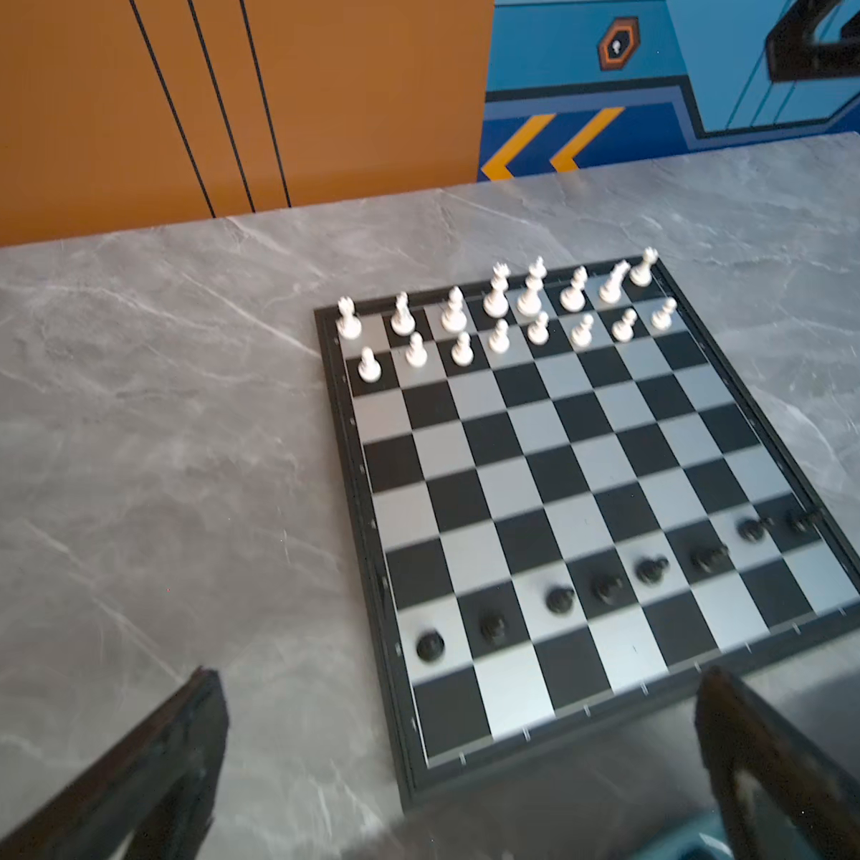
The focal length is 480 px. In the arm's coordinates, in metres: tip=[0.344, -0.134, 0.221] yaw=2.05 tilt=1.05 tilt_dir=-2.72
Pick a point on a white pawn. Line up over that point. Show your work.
White pawn: at (641, 276)
Where the gripper would land: (427, 739)
Error right in the picture: about 0.180 m
Error up in the picture: about 0.325 m
Picture right, in the arm's axes = (cos(yaw), sin(yaw)) = (cos(2.05), sin(2.05)) = (-0.461, 0.887)
Picture up, in the arm's axes = (-sin(yaw), cos(yaw)) = (-0.887, -0.461)
Move = error right * picture right + error up * picture up = 0.180 * (-0.461, 0.887) + 0.325 * (-0.887, -0.461) = (-0.371, 0.010) m
Goal = tip + move = (0.344, -0.134) + (-0.371, 0.010) = (-0.027, -0.124) m
Distance to move = sqrt((-0.371)^2 + 0.010^2) = 0.371 m
Lined up to begin with (within 0.02 m)? 0.371 >= 0.02, so no
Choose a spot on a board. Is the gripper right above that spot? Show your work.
Board: at (555, 464)
Where the gripper would land: (427, 739)
Error right in the picture: about 0.084 m
Error up in the picture: about 0.151 m
Picture right, in the arm's axes = (cos(yaw), sin(yaw)) = (cos(2.05), sin(2.05)) = (-0.461, 0.887)
Picture up, in the arm's axes = (-sin(yaw), cos(yaw)) = (-0.887, -0.461)
Move = error right * picture right + error up * picture up = 0.084 * (-0.461, 0.887) + 0.151 * (-0.887, -0.461) = (-0.173, 0.005) m
Goal = tip + move = (0.344, -0.134) + (-0.173, 0.005) = (0.171, -0.129) m
Distance to move = sqrt((-0.173)^2 + 0.005^2) = 0.173 m
Lined up (within 0.02 m)? 0.173 >= 0.02, so no
